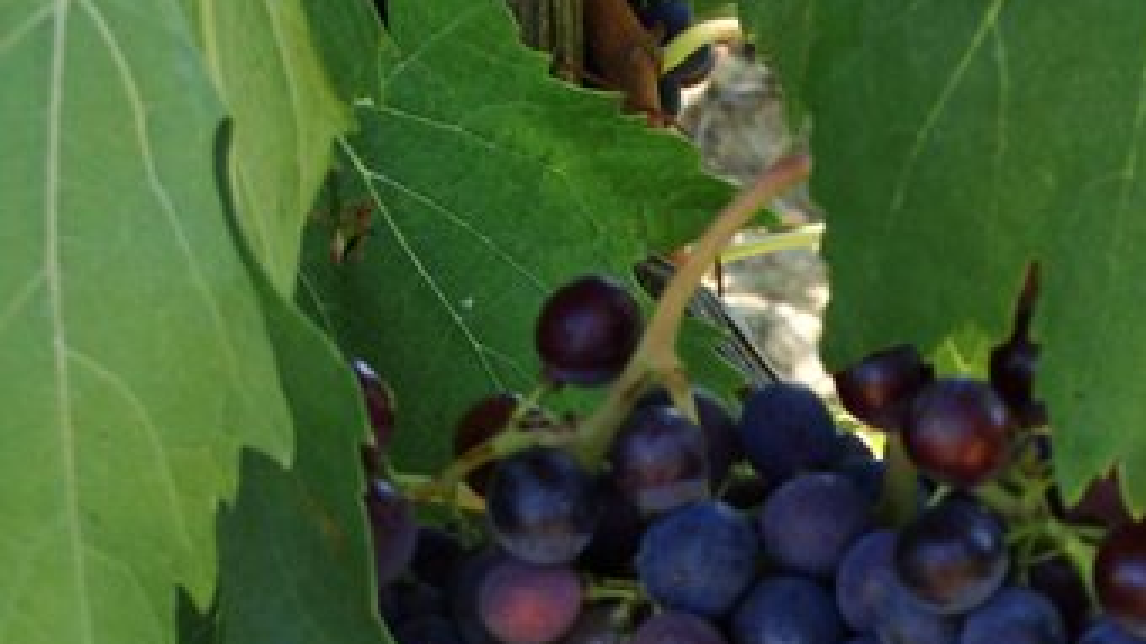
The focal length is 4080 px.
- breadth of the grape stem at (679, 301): 0.003 metres.
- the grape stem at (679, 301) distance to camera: 0.456 metres.
